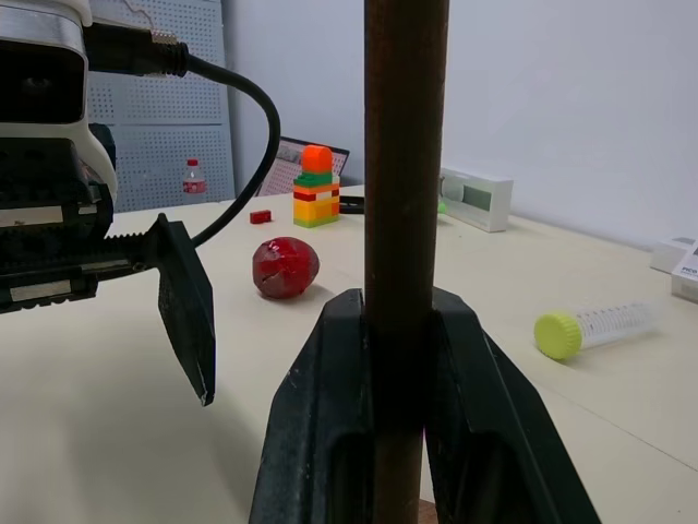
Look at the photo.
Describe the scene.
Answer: A dark gripper holds a brown rod upright in front of a pale table, with another gripper visible on the left. On the table are a shiny red round object, a stack of colourful toy blocks, a clear tube with a yellow-green cap and some white boxes. Behind it are a plain wall and a perforated panel.
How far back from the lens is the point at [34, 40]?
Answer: roughly 118 millimeters
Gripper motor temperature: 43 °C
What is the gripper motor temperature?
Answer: The gripper motor temperature is 43 °C.
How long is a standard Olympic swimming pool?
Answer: 50 metres
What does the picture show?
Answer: A robot gripper holds a brown rod at a pale table with toy blocks, a red round object and a capped tube on it.
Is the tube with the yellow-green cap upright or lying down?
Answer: It is lying on its side.
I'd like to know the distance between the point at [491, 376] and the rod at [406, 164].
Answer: roughly 35 millimeters
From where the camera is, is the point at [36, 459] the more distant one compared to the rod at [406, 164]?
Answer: yes
